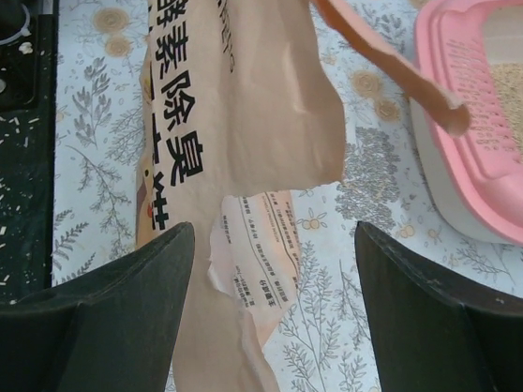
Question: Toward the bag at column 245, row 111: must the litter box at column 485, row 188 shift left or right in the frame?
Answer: left

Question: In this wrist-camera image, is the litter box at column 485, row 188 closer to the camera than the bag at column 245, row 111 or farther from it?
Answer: farther

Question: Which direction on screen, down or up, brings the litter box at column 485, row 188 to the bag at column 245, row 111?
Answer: up

